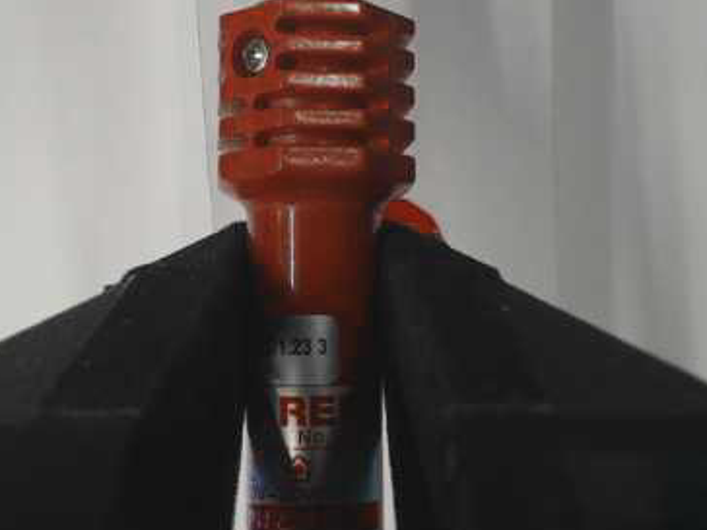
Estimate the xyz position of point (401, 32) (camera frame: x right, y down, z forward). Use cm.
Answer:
(0.6, -2.9, 15.4)

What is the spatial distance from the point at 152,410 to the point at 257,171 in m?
0.063

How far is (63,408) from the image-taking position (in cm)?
8.6

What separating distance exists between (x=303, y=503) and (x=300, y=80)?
4.8 centimetres

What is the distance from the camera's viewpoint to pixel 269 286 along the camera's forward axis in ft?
0.485

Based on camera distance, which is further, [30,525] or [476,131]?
[476,131]

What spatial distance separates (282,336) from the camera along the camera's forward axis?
146mm

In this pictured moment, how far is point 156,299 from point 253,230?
0.038 meters

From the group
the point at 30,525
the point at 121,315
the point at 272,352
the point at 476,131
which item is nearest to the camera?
the point at 30,525

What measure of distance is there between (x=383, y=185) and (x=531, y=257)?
0.193 ft

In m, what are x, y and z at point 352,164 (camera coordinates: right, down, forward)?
(0.000, -0.012, 0.144)

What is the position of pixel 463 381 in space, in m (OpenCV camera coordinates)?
(0.008, 0.008, 0.092)

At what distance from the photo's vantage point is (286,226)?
148 mm

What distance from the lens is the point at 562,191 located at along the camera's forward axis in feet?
0.701

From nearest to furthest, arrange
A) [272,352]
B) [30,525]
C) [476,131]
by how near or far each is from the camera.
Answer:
[30,525] < [272,352] < [476,131]

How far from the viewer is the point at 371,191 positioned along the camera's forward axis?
149 millimetres

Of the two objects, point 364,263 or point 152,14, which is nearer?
point 364,263

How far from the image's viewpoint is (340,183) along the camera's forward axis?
14.5 centimetres

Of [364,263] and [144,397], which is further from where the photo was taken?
[364,263]

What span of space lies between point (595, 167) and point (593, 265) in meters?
0.017

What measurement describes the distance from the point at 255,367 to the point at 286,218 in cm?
1.8

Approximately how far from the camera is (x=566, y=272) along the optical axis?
0.217 meters

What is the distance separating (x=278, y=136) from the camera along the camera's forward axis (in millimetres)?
148
